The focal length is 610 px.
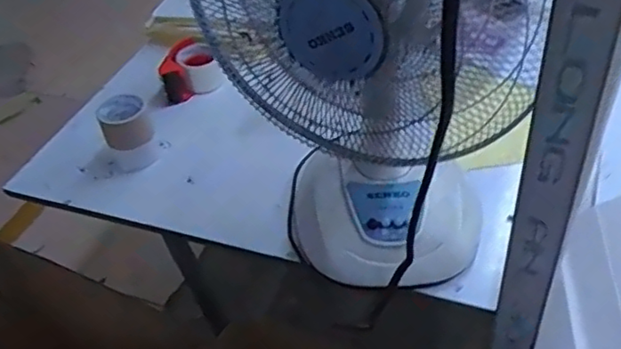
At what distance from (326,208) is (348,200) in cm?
3.7

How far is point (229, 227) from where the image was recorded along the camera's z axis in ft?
3.587

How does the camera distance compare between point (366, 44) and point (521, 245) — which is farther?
point (366, 44)

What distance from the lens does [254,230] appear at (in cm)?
109.9

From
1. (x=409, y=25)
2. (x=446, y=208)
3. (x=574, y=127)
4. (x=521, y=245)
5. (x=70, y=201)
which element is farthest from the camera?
(x=70, y=201)

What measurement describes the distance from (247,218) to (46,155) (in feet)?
1.157

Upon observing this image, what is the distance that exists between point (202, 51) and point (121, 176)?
1.014 ft

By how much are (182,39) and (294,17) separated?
0.621m

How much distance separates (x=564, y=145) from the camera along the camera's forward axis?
31.3 centimetres

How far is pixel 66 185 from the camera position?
0.994 meters

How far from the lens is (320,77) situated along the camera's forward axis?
0.646m

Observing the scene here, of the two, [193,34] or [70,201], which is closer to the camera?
[70,201]

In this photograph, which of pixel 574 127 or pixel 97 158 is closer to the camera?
pixel 574 127

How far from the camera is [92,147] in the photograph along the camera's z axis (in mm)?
1040

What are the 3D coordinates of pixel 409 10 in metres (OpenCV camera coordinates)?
(0.109, -0.180, 0.671)

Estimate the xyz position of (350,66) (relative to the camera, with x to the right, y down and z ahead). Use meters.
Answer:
(0.041, -0.111, 0.626)

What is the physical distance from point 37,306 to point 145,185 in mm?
419

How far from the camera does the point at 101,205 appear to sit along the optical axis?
102.0 centimetres

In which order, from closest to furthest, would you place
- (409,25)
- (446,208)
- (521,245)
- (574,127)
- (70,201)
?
(574,127) < (521,245) < (409,25) < (446,208) < (70,201)

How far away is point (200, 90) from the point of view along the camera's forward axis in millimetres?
1158

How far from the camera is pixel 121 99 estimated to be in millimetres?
992

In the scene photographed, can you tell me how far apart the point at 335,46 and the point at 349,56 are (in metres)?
0.017

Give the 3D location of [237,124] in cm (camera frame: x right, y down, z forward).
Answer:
(-12.7, -8.8, 107.3)
